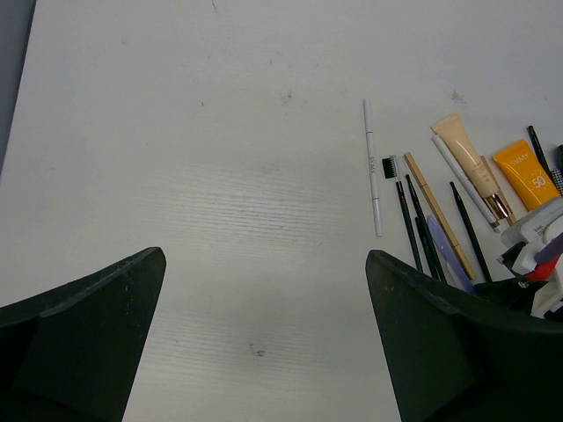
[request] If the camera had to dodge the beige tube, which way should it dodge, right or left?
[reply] left
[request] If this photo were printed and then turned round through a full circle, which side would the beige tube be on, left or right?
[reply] right
